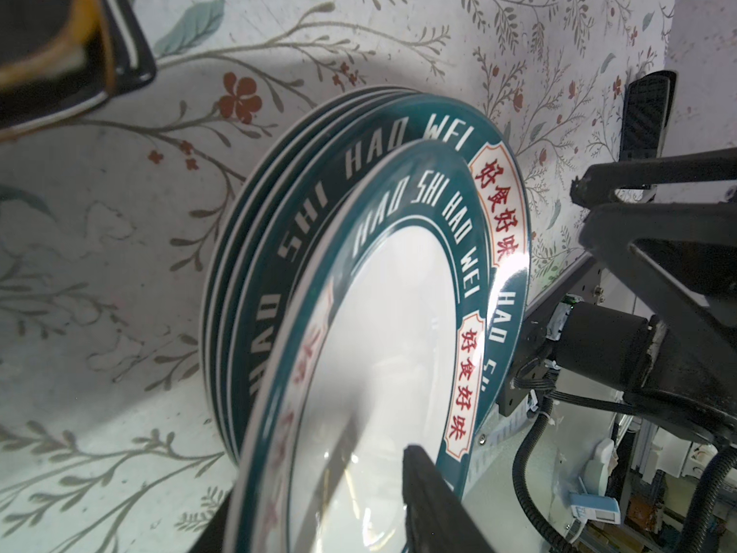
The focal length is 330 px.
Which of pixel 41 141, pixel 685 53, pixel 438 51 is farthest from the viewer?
pixel 685 53

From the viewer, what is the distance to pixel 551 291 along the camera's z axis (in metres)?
0.326

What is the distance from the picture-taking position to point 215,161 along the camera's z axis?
0.362ft

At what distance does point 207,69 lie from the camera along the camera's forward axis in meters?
0.103

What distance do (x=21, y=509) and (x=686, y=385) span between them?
36.0cm

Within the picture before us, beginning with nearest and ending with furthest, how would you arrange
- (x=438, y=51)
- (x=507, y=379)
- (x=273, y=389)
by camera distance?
(x=273, y=389), (x=438, y=51), (x=507, y=379)

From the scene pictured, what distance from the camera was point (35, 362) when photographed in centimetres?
8.9

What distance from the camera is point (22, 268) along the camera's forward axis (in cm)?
8.3

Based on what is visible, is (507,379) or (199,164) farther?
(507,379)

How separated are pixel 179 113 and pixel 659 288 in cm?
17.6

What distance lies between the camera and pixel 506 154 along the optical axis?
161mm

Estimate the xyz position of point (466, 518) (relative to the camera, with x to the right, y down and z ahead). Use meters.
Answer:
(0.020, 0.047, 0.069)

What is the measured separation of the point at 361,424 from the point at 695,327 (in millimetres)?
124

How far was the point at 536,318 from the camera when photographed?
0.988 ft

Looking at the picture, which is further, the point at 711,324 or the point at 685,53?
the point at 685,53

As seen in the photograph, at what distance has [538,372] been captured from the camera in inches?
12.60

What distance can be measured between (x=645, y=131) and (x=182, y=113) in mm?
430

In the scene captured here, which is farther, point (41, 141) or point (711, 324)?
point (711, 324)

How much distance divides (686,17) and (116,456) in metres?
0.663

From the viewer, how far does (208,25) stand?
0.101 metres

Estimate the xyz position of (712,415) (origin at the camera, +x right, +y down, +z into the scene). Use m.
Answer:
(0.225, 0.086, 0.233)

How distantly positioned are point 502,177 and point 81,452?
0.204 meters

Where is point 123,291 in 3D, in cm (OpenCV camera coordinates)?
(-7.9, 0.5, 10.0)
